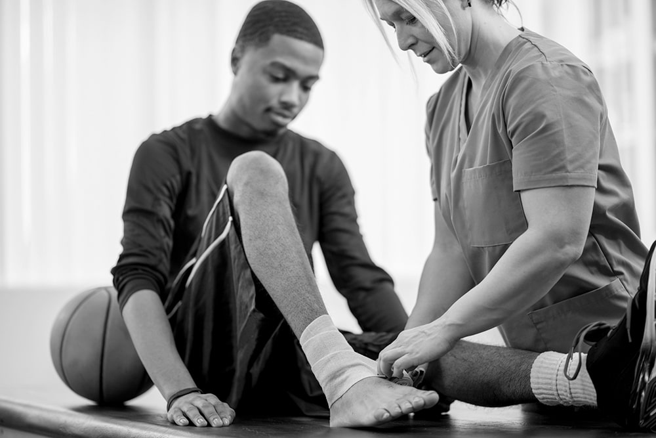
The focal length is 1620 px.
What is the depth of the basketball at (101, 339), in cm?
269.3
